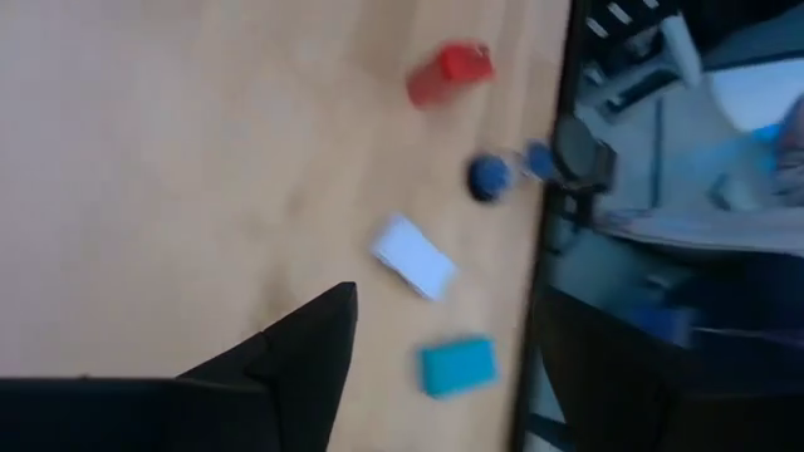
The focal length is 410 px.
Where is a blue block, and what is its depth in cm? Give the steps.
Position in the image: (459, 368)
Endpoints: (452, 343), (463, 392)
Span in pixels = √((463 − 452)² + (392 − 343)²) = 50 px
True span ≈ 3.8 cm
Distance from the camera = focal length × true span ÷ span in pixels = 410 × 3.8 ÷ 50 = 31.2 cm
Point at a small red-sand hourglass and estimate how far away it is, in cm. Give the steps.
Position in the image: (459, 68)
Endpoints: (408, 92), (488, 50)
Span in pixels = √((488 − 408)² + (92 − 50)²) = 90 px
True span ≈ 7.1 cm
Distance from the camera = focal length × true span ÷ span in pixels = 410 × 7.1 ÷ 90 = 32.3 cm
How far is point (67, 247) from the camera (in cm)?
21.0
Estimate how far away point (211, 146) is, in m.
0.255
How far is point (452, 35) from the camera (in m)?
0.380
